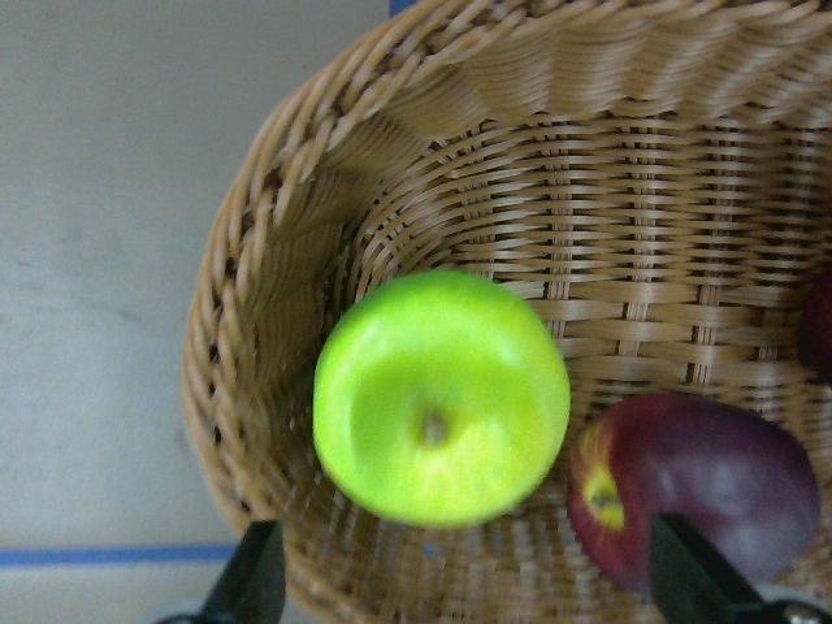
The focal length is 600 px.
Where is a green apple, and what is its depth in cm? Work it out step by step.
Pixel: (440, 403)
Edge pixels: (441, 271), (441, 527)
Size in pixels = 527 - 271 = 256 px
True size ≈ 8.3 cm
Distance from the camera = focal length * true size / size in pixels = 600 * 8.3 / 256 = 19.5 cm
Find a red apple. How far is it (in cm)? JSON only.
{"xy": [706, 460], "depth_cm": 20.7}
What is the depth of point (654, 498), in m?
0.209
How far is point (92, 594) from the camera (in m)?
0.273
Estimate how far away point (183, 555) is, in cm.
27.1
